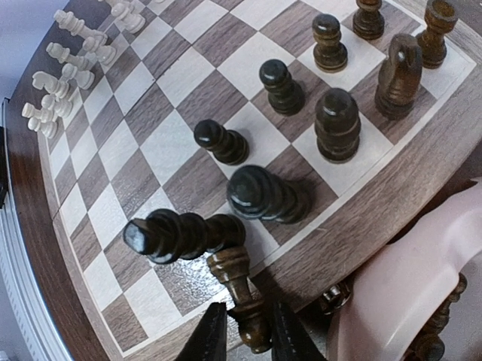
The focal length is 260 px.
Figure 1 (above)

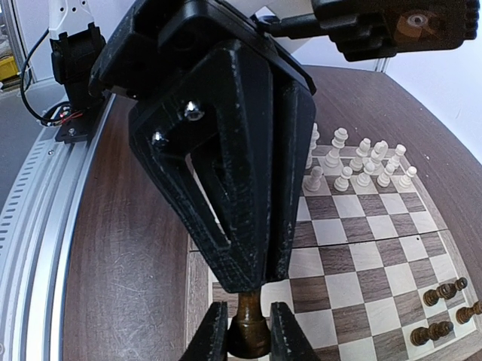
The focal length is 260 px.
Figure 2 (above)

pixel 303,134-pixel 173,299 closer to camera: pixel 303,134
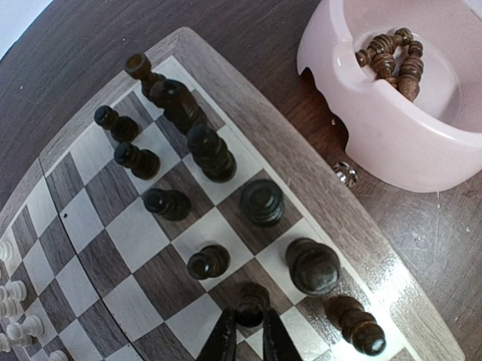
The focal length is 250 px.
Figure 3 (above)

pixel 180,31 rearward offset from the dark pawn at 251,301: 5.0 cm
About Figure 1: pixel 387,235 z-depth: 8.5 cm
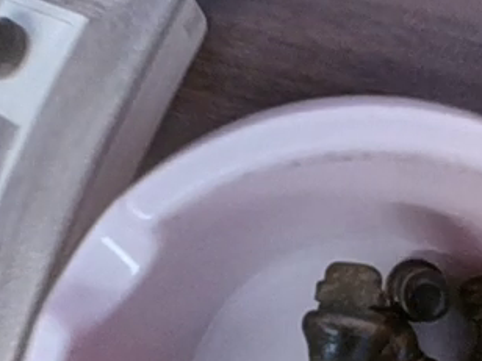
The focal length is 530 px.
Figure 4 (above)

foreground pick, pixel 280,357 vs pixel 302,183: pixel 302,183
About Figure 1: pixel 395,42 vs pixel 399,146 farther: pixel 399,146
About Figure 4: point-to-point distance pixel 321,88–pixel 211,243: 5.9 cm
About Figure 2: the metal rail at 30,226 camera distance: 22.3 cm
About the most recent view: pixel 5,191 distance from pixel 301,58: 8.9 cm
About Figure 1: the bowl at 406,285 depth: 6.4 cm
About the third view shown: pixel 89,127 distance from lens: 14.0 cm
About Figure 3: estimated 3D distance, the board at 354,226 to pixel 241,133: 7.2 cm
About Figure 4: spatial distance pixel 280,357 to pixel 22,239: 7.3 cm
